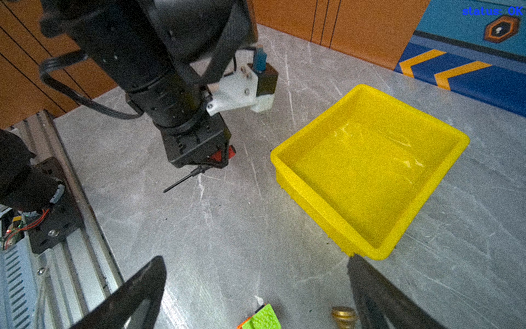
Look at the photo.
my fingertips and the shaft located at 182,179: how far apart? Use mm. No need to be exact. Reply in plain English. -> Distance from the fingertips to the shaft located at 182,179: 291 mm.
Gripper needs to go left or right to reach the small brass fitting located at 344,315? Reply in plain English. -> In the photo, the small brass fitting located at 344,315 is found to the right of the gripper.
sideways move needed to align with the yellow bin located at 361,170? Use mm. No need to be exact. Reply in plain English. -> The left-right offset of the yellow bin located at 361,170 with respect to the end effector is 191 mm right.
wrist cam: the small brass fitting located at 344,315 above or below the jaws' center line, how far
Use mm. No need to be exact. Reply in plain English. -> In the tool frame, the up-or-down offset from the tool line to the small brass fitting located at 344,315 is 153 mm down.
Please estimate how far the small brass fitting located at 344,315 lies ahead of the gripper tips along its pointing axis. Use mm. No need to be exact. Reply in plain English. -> For the fingertips to be even with the small brass fitting located at 344,315, the arm must advance 49 mm.
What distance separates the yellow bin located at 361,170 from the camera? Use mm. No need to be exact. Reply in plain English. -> The yellow bin located at 361,170 lies at roughly 329 mm from the camera.
